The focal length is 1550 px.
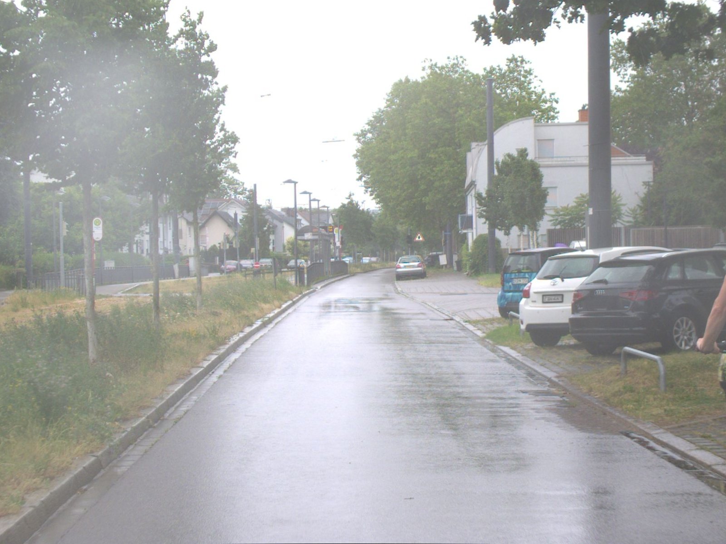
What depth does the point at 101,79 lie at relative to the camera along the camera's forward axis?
16.5m

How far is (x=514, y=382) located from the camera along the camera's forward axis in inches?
739

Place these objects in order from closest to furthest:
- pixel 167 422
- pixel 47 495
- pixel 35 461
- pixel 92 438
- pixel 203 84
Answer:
pixel 47 495, pixel 35 461, pixel 92 438, pixel 167 422, pixel 203 84

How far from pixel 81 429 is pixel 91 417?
0.29 metres

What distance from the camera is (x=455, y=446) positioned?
12.4 m

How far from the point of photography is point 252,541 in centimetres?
810

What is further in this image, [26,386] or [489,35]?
[489,35]

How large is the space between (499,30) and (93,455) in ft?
39.3

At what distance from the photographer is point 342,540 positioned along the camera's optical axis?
812 centimetres

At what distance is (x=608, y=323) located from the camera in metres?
21.2

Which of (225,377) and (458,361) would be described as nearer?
(225,377)

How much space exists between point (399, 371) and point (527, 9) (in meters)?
5.21

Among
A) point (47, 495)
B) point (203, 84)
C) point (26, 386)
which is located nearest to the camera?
point (47, 495)

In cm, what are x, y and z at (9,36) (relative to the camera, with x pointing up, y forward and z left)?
(251, 1664, 380)

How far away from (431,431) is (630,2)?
6385 mm

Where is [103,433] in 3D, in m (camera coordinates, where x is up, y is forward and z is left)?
(-1.19, 11.46, 1.91)

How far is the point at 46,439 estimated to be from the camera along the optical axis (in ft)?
34.6

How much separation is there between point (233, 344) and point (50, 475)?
14454 mm

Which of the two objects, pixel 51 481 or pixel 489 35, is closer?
pixel 51 481

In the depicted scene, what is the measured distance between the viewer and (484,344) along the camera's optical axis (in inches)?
1042

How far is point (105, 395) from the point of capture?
13030mm

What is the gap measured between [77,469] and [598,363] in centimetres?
1218

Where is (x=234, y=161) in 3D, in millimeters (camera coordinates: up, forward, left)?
(2172, 30765, 2539)
